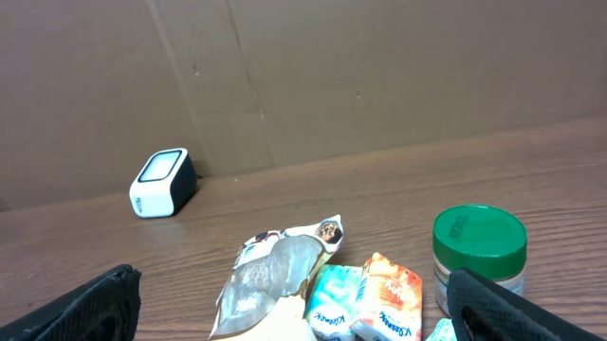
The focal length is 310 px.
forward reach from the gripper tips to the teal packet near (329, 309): 13 centimetres.
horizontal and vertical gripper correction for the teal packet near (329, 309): Right: 3 centimetres and down: 16 centimetres.
